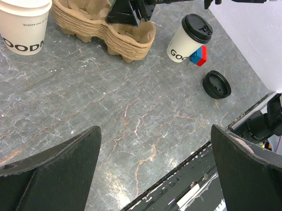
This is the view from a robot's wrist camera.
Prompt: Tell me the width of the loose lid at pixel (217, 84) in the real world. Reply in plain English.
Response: The width of the loose lid at pixel (217, 84) is 9.1 centimetres.

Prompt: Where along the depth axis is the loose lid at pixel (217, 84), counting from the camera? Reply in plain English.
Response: Looking through the camera, the loose lid at pixel (217, 84) is about 58.2 centimetres away.

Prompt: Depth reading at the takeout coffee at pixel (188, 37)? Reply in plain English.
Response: The distance from the camera to the takeout coffee at pixel (188, 37) comes out to 47.6 centimetres.

